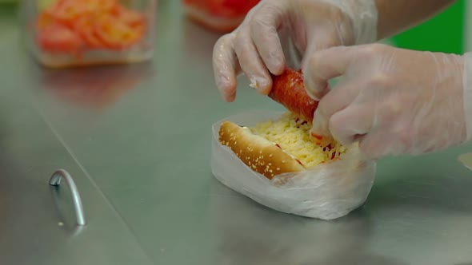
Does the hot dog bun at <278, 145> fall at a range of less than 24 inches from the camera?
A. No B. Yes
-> A
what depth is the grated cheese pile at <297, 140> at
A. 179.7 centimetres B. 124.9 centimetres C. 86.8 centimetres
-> B
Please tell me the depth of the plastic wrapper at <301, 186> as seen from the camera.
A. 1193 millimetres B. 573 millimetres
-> A
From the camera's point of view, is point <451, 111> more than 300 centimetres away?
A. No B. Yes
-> A
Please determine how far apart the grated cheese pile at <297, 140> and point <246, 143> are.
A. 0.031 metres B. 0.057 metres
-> B
